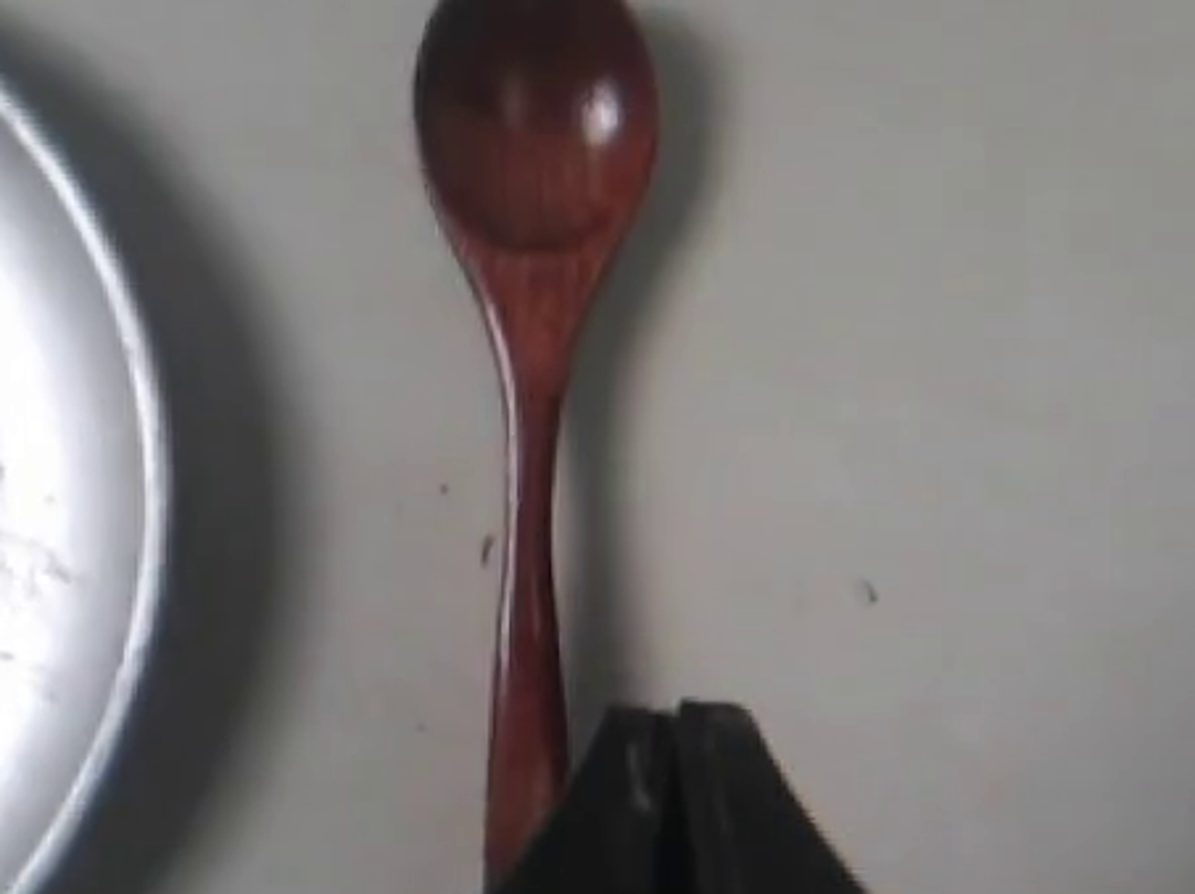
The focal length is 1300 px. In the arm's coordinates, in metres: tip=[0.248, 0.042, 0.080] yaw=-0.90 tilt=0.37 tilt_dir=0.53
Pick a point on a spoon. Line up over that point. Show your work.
Spoon: pixel (534, 77)
Where the gripper would land: (637, 650)
Offset right in the image ≈ -0.019 m
Offset up in the image ≈ 0.094 m
Image right, in the arm's axes = (cos(yaw), sin(yaw)) = (cos(-0.90), sin(-0.90)) = (0.622, -0.783)
Image up, in the arm's axes = (-sin(yaw), cos(yaw)) = (0.783, 0.622)
Move = offset right · image right + offset up · image up = -0.019 · (0.622, -0.783) + 0.094 · (0.783, 0.622) = (0.062, 0.073) m
Goal = tip + move = (0.248, 0.042) + (0.062, 0.073) = (0.310, 0.115) m
Length of the move = √(0.062² + 0.073²) = 0.096 m
Lined up already (within 0.02 m)? 0.096 ≥ 0.02, so no
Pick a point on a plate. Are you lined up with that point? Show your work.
Plate: pixel (6, 478)
Where the gripper would land: (637, 650)
Offset right in the image ≈ -0.101 m
Offset up in the image ≈ 0.028 m
Image right, in the arm's axes = (cos(yaw), sin(yaw)) = (cos(-0.90), sin(-0.90)) = (0.622, -0.783)
Image up, in the arm's axes = (-sin(yaw), cos(yaw)) = (0.783, 0.622)
Move = offset right · image right + offset up · image up = -0.101 · (0.622, -0.783) + 0.028 · (0.783, 0.622) = (-0.041, 0.096) m
Goal = tip + move = (0.248, 0.042) + (-0.041, 0.096) = (0.207, 0.138) m
Length of the move = √((-0.041)² + 0.096²) = 0.104 m
Lined up (within 0.02 m)? 0.104 ≥ 0.02, so no
